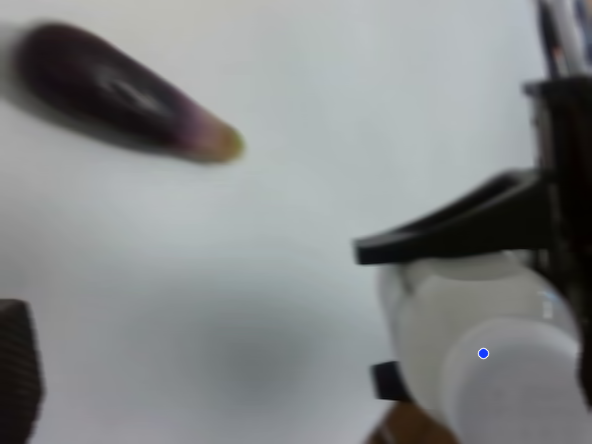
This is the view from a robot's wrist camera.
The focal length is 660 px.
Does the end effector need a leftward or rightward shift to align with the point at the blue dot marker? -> Right.
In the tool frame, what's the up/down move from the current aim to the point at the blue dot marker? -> Down by 0.04 m.
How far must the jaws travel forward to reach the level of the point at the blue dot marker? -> 0.05 m.
